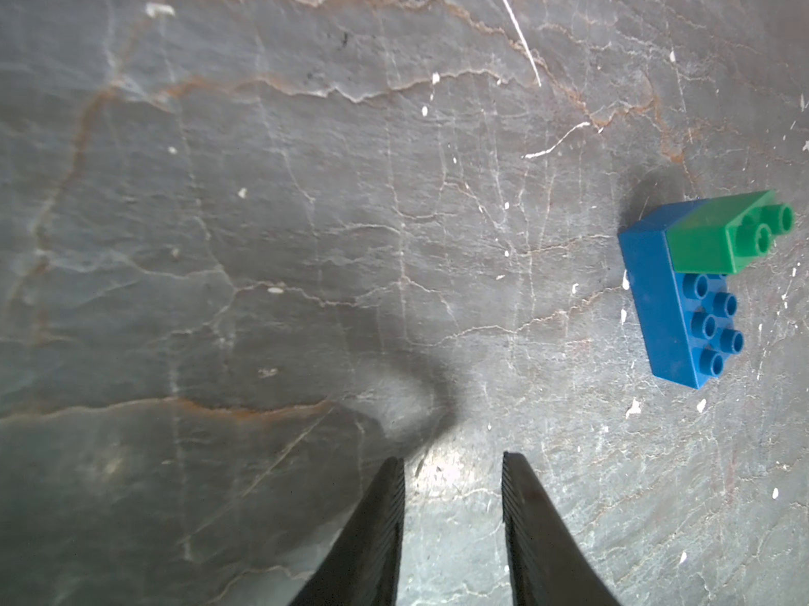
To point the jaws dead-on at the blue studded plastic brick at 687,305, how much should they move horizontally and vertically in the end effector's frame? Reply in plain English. I'd say 3.5 in right and 0.9 in up.
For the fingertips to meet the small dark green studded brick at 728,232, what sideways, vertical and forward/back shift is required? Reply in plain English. Move 3.3 in right, 2.1 in up and 1.5 in forward.
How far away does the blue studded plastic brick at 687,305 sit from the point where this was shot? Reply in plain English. 5.2 in, roughly.
